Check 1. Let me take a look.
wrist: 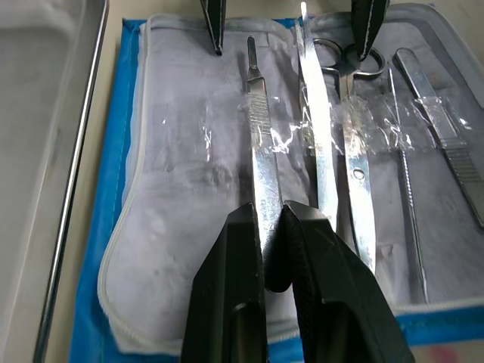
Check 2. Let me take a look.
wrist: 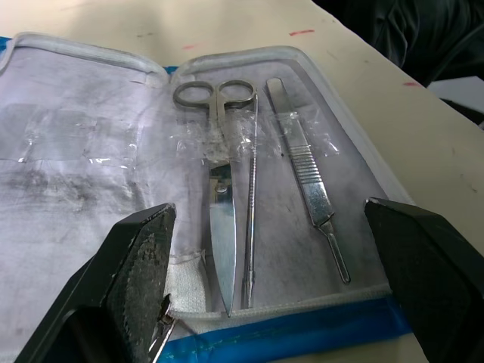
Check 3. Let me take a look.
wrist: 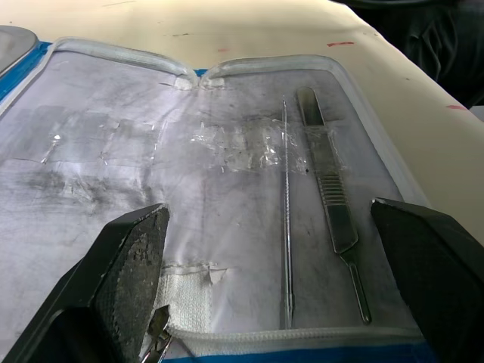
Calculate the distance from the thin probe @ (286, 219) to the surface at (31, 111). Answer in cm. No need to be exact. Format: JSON {"answer_cm": 12}
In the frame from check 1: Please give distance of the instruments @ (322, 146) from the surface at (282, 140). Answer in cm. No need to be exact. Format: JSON {"answer_cm": 2}
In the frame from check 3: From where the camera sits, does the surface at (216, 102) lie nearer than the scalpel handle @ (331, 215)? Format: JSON {"answer": false}
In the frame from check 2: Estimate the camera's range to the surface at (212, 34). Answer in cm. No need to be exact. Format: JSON {"answer_cm": 23}
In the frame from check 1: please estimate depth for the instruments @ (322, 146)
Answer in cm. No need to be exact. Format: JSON {"answer_cm": 13}
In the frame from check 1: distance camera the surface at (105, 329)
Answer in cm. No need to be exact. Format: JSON {"answer_cm": 10}
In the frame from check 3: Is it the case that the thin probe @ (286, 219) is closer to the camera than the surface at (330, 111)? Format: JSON {"answer": true}
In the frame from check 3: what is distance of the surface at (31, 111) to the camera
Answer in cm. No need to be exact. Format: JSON {"answer_cm": 13}
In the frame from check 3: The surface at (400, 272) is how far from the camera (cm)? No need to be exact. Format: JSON {"answer_cm": 8}
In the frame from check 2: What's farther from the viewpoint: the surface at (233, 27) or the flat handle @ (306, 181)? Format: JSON {"answer": "surface at (233, 27)"}
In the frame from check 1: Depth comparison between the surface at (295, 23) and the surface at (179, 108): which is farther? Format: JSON {"answer": "surface at (295, 23)"}
